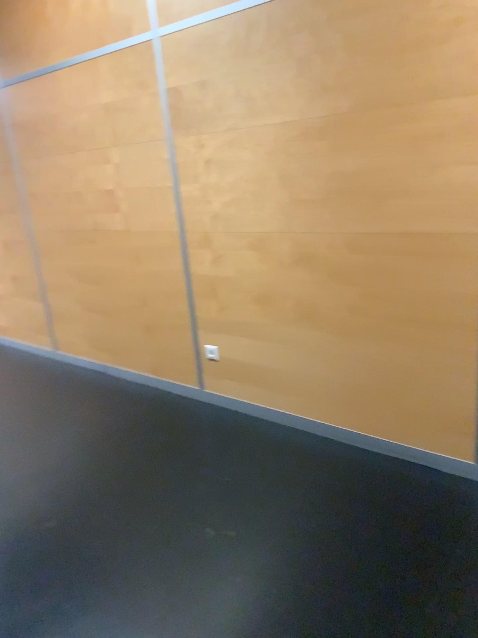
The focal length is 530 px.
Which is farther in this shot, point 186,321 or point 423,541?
point 186,321

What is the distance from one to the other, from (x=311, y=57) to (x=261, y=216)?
29.1 inches

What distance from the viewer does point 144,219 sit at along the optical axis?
10.2 ft

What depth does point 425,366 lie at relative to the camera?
2291 mm

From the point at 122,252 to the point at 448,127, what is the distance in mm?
2070

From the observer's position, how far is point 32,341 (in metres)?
4.38

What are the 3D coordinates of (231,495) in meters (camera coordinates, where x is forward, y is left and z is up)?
(2.32, 0.03, -0.81)

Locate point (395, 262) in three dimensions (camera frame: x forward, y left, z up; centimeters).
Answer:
(224, -67, 21)

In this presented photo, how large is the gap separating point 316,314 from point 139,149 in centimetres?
138

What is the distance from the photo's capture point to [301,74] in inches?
88.8

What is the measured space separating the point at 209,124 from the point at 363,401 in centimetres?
156

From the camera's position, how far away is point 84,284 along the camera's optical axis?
3686 mm

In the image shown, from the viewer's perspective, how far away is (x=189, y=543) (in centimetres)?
206

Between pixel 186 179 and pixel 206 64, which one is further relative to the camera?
pixel 186 179

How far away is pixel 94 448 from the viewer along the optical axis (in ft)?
9.26

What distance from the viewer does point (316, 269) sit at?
98.2 inches

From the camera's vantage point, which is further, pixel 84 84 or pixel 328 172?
pixel 84 84

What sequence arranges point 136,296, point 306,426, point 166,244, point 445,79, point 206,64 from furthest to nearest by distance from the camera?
point 136,296 → point 166,244 → point 306,426 → point 206,64 → point 445,79

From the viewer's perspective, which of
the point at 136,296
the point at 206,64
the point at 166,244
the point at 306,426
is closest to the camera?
the point at 206,64

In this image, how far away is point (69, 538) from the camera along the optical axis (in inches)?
84.5

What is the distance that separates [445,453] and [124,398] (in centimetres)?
196

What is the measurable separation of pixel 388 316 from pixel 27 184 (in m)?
2.78

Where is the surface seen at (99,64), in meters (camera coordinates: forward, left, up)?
(2.98, 0.78, 1.40)
